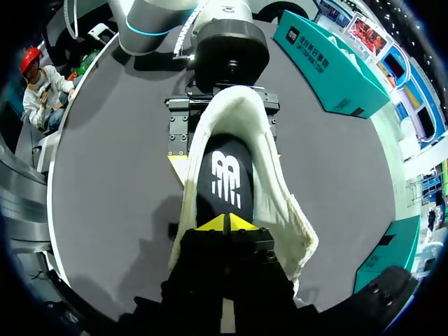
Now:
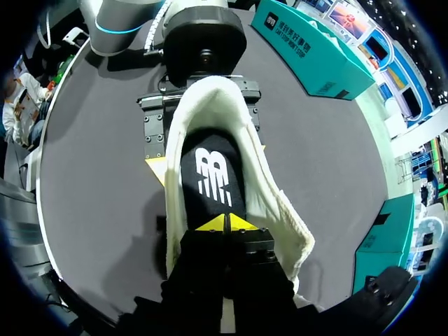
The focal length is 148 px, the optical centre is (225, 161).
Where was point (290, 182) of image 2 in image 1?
[301, 193]
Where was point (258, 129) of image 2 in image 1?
[275, 139]
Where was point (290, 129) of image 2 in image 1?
[305, 142]
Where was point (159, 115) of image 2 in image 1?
[184, 117]
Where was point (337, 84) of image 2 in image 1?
[353, 101]
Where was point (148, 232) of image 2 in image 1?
[159, 226]
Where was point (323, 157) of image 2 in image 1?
[334, 171]
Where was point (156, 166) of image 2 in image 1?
[177, 163]
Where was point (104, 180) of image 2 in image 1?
[122, 171]
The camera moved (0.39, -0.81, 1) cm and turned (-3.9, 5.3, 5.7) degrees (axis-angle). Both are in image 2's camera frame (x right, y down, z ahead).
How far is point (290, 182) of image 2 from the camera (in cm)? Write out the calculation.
In image 1: (301, 193)
Lens distortion: too large to triangulate
Estimated depth ≈ 20.8 cm
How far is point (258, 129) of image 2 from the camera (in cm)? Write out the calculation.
In image 1: (275, 139)
Lens distortion: small
Corrected for the turn = (275, 139) rotated by (3.9, -5.3, -5.7) degrees = (258, 125)
Disparity in y = 125 - 129 = -4 px, too small to triangulate
Estimated depth ≈ 15.3 cm
